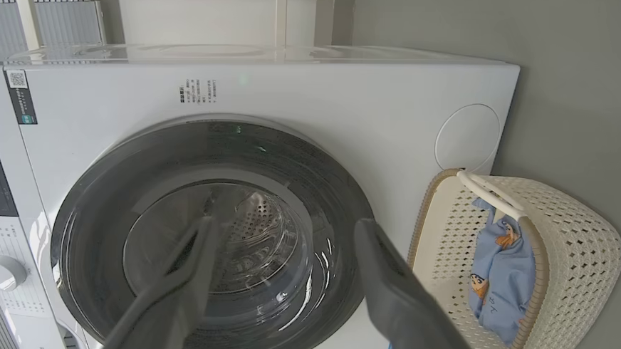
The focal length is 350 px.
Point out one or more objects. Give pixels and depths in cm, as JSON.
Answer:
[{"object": "round knob", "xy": [4, 271], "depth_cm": 47.6}]

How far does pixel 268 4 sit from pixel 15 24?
31.40 inches

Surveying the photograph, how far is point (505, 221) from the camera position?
0.49 metres

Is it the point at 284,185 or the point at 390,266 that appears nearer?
the point at 390,266

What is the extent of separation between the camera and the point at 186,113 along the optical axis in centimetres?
43.8

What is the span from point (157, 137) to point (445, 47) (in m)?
0.58

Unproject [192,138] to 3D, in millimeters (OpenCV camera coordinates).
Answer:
(-143, -44, 419)

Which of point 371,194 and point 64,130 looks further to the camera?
point 371,194

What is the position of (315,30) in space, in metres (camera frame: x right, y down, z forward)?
(0.018, -0.512, 1.269)

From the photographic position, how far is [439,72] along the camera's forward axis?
0.49 meters

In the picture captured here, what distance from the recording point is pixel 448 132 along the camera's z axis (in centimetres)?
53.7

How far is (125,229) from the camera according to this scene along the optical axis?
470mm

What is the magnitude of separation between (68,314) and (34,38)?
80.2 centimetres

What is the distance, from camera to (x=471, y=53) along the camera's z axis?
0.65 meters

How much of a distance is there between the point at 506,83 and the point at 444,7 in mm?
277

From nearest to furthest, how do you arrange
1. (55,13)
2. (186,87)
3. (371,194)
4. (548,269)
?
(548,269)
(186,87)
(371,194)
(55,13)

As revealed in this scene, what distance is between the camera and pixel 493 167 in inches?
23.79

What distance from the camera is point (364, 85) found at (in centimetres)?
47.7
